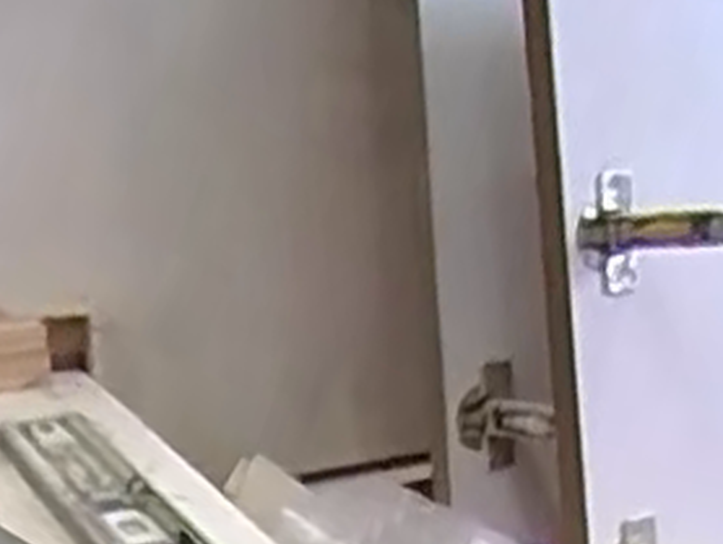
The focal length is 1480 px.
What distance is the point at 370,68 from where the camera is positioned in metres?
0.822

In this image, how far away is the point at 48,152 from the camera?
2.607ft

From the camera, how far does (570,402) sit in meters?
0.813

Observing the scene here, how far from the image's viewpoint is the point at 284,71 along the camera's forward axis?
0.831 meters

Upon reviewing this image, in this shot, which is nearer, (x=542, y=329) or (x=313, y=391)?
(x=542, y=329)

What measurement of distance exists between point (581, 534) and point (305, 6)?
0.326m

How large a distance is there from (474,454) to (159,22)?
0.967 ft

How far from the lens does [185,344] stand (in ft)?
3.154

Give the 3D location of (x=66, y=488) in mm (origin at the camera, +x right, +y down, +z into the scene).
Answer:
(-135, 99, 671)

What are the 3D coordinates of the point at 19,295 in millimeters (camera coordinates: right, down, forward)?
(-192, 13, 829)

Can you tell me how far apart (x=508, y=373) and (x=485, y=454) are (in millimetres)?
61

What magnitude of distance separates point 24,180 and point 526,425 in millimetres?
305

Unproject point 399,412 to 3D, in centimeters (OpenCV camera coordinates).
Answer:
(2.4, 8.9, 93.8)

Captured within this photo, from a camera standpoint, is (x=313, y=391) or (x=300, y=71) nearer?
(x=300, y=71)

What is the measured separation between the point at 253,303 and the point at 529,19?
304 mm

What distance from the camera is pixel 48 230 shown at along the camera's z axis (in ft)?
2.666

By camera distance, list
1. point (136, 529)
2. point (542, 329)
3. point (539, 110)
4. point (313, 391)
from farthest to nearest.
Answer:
point (313, 391), point (542, 329), point (539, 110), point (136, 529)

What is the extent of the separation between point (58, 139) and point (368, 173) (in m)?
0.181

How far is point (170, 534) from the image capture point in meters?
0.606

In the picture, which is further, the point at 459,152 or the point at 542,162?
the point at 459,152

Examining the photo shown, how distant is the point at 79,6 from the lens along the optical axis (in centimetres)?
80.0

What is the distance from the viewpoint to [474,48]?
800mm

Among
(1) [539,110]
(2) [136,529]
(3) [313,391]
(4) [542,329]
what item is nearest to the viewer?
(2) [136,529]
